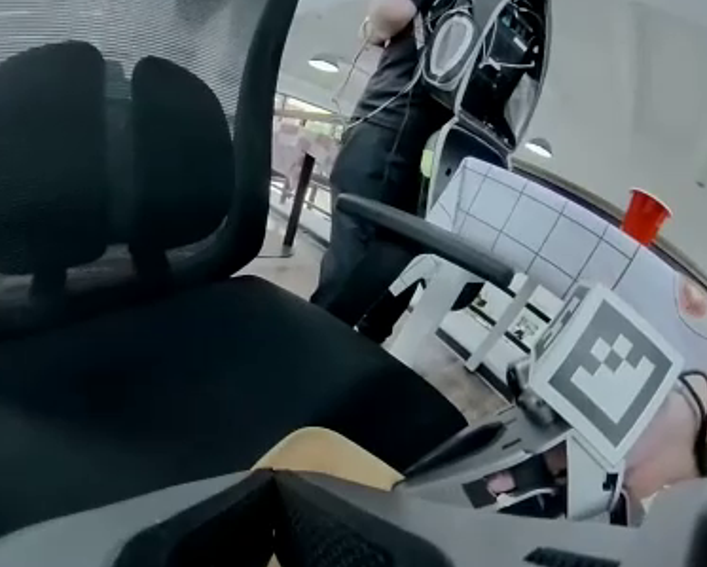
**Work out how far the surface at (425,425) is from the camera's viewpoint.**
The camera is 0.325 m from the surface at (425,425).

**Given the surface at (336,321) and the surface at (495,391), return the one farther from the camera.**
The surface at (495,391) is more distant.

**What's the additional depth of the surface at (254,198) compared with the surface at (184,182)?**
The surface at (254,198) is farther by 0.098 m.

